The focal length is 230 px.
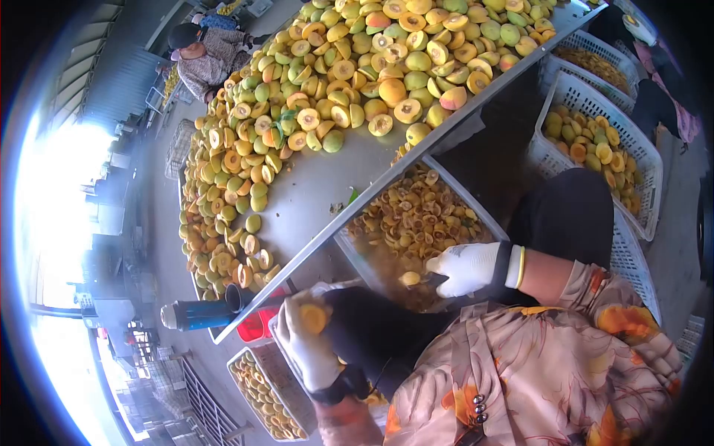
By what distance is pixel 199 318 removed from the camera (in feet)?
1.705

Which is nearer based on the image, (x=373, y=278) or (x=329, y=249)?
(x=373, y=278)

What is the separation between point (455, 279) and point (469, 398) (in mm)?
185

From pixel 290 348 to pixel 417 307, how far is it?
36.5cm

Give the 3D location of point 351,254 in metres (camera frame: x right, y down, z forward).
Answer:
(-0.047, 0.071, 0.665)

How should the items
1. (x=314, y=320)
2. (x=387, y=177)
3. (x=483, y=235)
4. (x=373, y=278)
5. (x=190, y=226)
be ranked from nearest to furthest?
(x=314, y=320) → (x=387, y=177) → (x=483, y=235) → (x=373, y=278) → (x=190, y=226)

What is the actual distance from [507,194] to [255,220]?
2.696 ft

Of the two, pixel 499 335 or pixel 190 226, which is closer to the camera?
pixel 499 335

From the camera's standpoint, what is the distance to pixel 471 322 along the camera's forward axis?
0.292 meters

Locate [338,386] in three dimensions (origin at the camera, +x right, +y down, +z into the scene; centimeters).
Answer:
(-4.7, 25.3, 30.6)

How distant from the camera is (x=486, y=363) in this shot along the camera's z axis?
20.1 centimetres

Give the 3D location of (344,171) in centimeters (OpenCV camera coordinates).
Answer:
(-5.4, -14.2, 53.3)

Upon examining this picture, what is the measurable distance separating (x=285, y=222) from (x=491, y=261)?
1.696ft

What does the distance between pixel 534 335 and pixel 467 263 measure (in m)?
0.151

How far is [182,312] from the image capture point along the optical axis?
483 mm

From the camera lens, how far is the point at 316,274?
1.035 metres

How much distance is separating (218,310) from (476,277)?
0.707 metres

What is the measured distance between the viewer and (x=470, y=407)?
0.163 metres

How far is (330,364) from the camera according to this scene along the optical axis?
317 mm

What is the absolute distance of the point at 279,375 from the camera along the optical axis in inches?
33.48

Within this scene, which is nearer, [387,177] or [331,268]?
[387,177]

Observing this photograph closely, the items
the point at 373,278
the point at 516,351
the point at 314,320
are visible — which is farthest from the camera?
the point at 373,278

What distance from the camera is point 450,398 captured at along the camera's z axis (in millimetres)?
193
